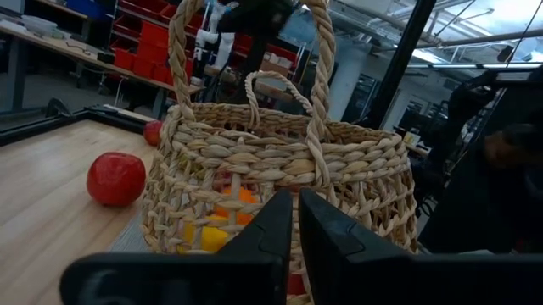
How far must the fingertips go to be at the basket at pixel (266, 149)?
A) 6cm
B) 18cm
C) 11cm
A
Are my fingertips within 20cm of the fruit at pixel (115, 174)?
A) Yes
B) No
B
